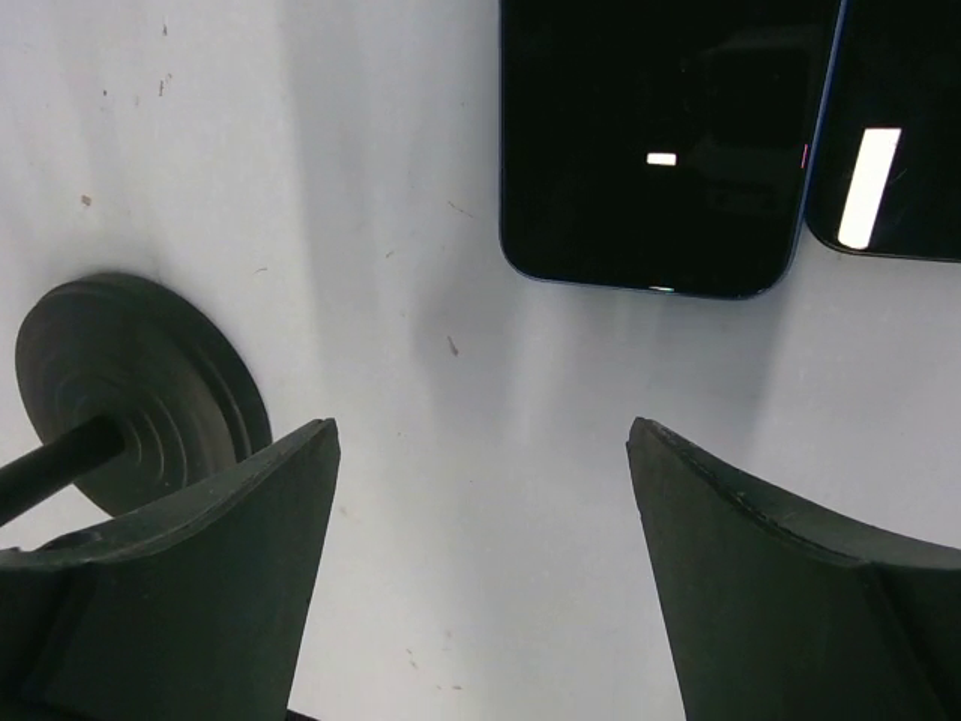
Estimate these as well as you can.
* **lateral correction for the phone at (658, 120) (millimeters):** right: 40
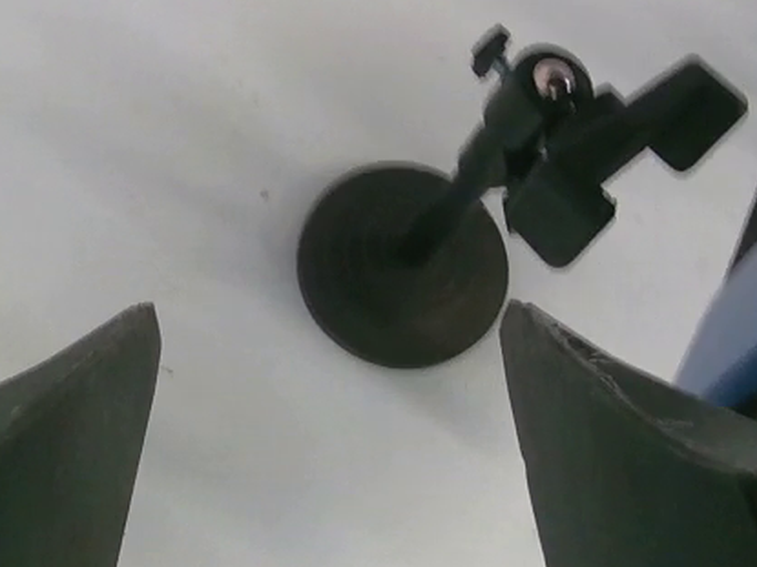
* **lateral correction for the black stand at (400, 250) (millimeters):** right: 33
